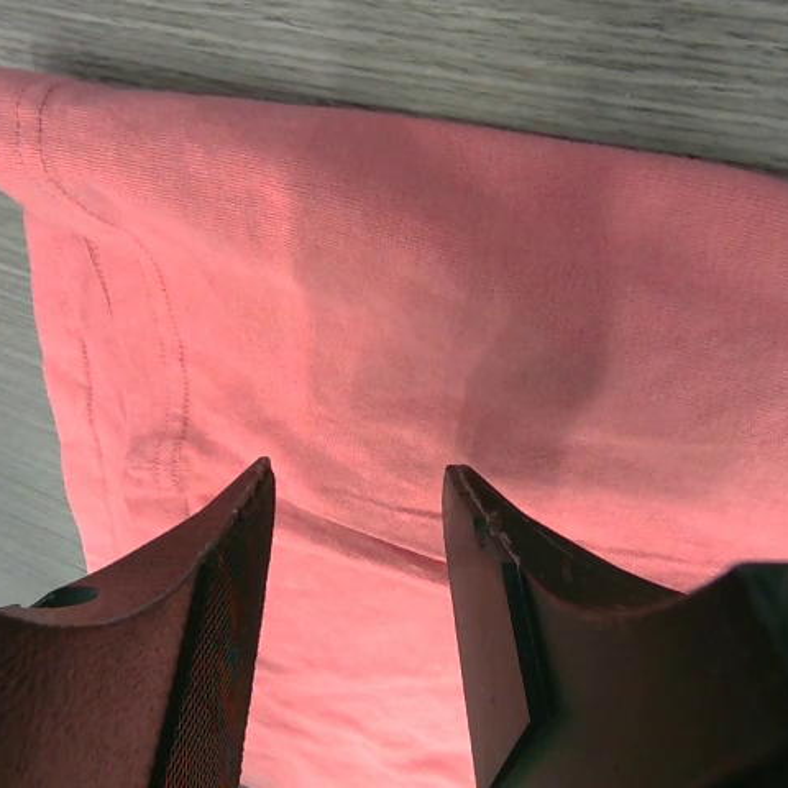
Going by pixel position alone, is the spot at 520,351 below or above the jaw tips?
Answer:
In the camera image, the spot at 520,351 is above the jaw tips.
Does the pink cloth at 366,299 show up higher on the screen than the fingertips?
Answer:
Yes.
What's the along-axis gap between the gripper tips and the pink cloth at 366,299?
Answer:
Something like 1.2 inches.
